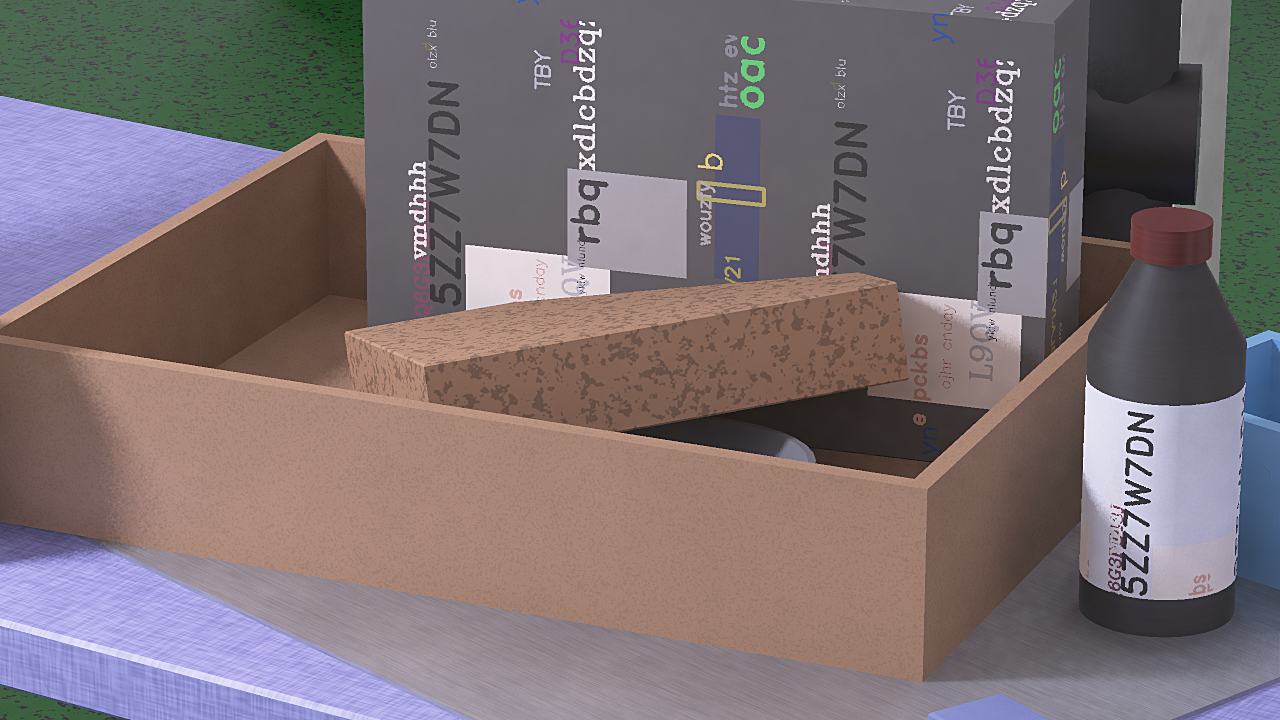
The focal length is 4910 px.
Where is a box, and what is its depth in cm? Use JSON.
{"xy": [643, 351], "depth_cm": 189.9}
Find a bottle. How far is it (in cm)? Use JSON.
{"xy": [1163, 439], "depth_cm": 179.6}
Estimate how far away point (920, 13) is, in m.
1.924
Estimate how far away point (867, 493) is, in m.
1.767
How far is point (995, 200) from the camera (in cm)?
193.9
